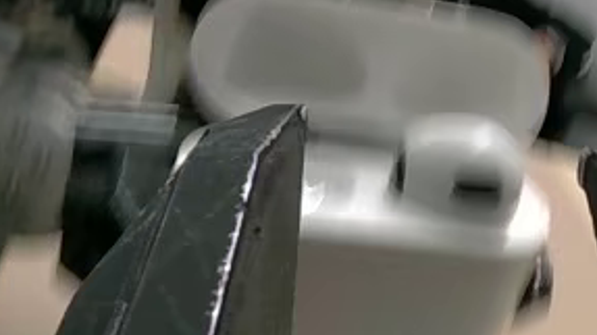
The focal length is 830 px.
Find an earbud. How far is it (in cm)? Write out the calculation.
Position in the image: (460, 169)
Opposite edges: (404, 148), (523, 185)
Span in pixels = √((523 − 404)² + (185 − 148)²) = 125 px
Real span ≈ 2.0 cm
Depth = focal length × real span ÷ span in pixels = 830 × 2.0 ÷ 125 = 13.3 cm
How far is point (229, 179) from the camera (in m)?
0.07
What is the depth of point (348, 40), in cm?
16.4
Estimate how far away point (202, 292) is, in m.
0.06
